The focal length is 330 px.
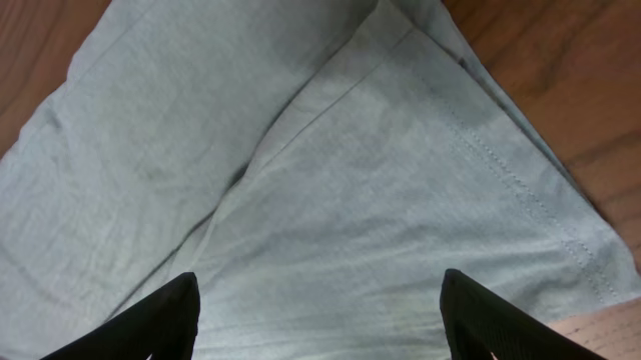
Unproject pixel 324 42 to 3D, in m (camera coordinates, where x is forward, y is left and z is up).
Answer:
(0.171, -0.003, 0.072)

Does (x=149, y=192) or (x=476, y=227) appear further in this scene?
(x=149, y=192)

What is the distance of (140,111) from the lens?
220 millimetres

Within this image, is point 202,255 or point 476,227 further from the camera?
point 202,255

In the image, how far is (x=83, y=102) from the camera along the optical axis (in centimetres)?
23.4

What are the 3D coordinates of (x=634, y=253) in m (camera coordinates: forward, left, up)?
(0.153, -0.151, -0.036)

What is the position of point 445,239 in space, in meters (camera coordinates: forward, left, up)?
(0.179, -0.071, -0.034)

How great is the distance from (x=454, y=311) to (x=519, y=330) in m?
0.027

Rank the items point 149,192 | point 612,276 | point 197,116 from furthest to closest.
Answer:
point 149,192
point 197,116
point 612,276

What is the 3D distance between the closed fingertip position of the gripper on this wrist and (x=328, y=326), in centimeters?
14.2

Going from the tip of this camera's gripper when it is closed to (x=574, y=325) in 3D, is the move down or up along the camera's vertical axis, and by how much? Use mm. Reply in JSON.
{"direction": "down", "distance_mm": 43}

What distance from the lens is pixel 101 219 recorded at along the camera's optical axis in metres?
0.262

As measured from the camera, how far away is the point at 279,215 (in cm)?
20.9

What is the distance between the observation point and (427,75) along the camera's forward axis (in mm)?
160

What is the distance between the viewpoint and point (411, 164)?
0.572 ft

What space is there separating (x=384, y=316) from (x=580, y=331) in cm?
10.3

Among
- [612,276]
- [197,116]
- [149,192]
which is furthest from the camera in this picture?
[149,192]

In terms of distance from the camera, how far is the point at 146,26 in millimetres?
201

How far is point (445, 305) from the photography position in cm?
9.3

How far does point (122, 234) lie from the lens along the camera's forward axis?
25.9cm

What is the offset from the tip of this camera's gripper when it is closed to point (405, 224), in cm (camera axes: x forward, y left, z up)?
(9.0, -5.0, 0.9)

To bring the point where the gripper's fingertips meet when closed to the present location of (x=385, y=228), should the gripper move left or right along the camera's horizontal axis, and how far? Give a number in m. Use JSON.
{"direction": "right", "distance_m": 0.039}

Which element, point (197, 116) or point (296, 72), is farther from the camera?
point (197, 116)

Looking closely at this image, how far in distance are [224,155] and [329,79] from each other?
8.3cm

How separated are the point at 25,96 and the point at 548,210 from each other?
36.3cm

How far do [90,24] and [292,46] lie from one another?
146 millimetres

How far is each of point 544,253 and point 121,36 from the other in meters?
0.280
